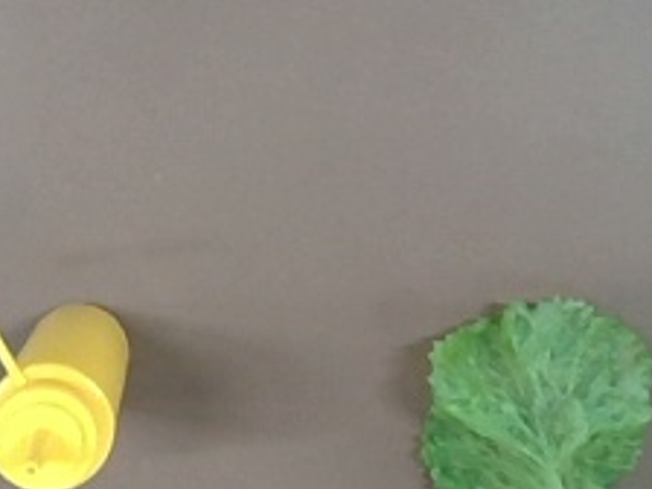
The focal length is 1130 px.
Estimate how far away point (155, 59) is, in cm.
53.1
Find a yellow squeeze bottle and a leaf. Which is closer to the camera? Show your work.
Yellow squeeze bottle: pixel (45, 429), depth: about 39.1 cm
Leaf: pixel (545, 408), depth: about 52.6 cm
Comparison: 39.1 < 52.6
Closer: yellow squeeze bottle
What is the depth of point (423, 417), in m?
0.548
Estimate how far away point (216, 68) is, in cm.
53.1
